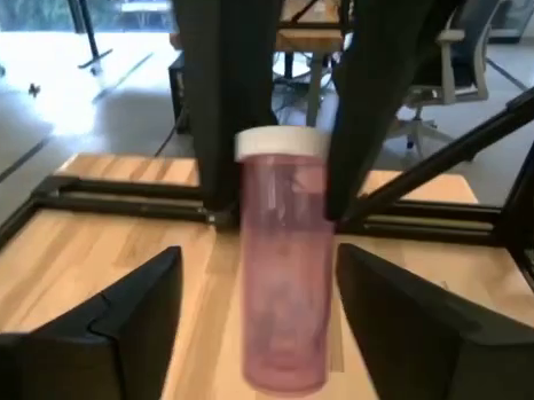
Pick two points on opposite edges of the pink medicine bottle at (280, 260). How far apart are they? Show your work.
Physical span ≈ 2.1 cm
Edge pixels: (242, 261), (331, 259)
Span in pixels = √((331 - 242)² + (261 - 259)²) = 89 px
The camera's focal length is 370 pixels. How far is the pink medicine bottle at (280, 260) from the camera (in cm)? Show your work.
Depth = focal length × physical span / span in pixels = 370 × 2.1 / 89 = 8.7 cm
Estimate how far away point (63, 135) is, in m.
2.822
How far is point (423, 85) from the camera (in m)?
1.950
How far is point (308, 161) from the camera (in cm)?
8.1
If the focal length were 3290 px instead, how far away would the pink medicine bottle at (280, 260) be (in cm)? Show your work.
Depth = focal length × physical span / span in pixels = 3290 × 2.1 / 89 = 77.6 cm
